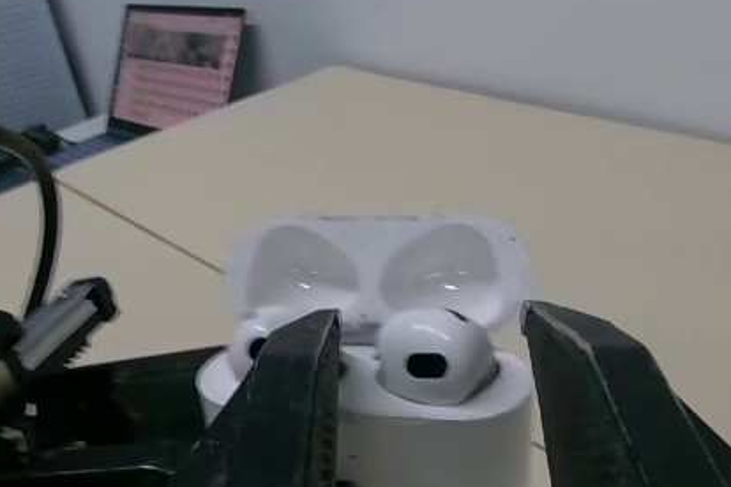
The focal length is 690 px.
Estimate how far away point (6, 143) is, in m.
0.171
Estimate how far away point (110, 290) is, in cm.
16.6
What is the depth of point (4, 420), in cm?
12.8
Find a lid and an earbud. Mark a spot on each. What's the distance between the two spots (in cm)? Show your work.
Lid: at (371, 267), depth ≈ 11.1 cm
Earbud: at (435, 353), depth ≈ 10.0 cm
Gap in the image plane ≈ 1.5 cm
Depth gap = 11.1 - 10.0 = 1.1 cm
Straight-line distance = sqrt(gap in the image plane^2 + depth gap^2) = sqrt(1.5^2 + 1.1^2) = 1.9 cm
